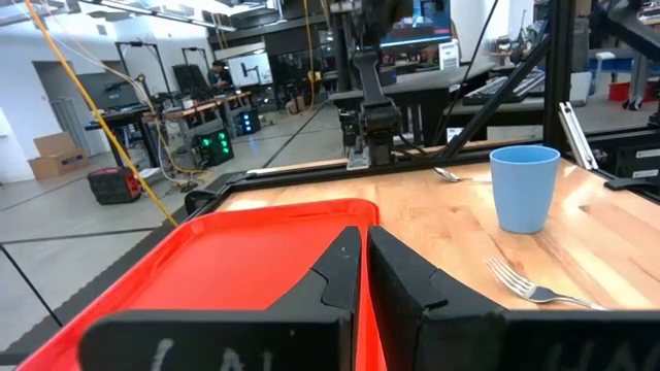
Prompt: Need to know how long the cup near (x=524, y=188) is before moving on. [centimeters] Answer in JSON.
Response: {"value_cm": 11.7}

